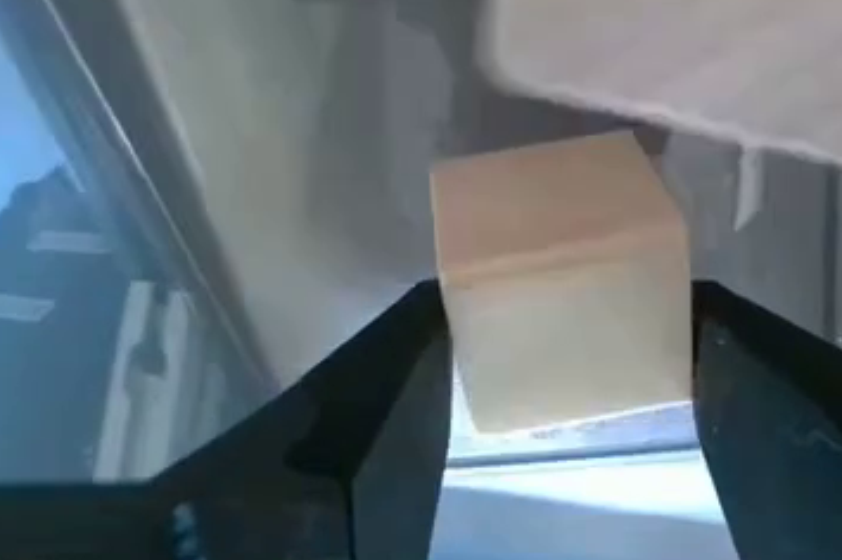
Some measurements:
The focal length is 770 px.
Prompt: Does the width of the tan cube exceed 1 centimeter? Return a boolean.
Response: true

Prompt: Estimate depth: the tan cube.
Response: 9.2 centimeters

